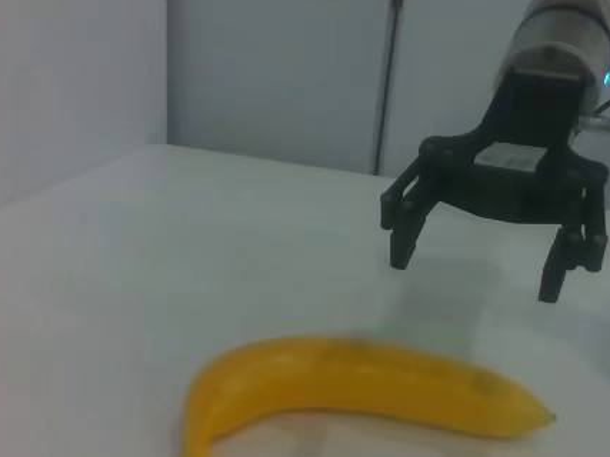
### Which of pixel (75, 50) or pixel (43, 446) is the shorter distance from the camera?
pixel (43, 446)

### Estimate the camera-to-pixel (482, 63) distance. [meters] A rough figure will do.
around 0.97 m

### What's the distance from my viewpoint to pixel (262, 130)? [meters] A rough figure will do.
around 1.05 m

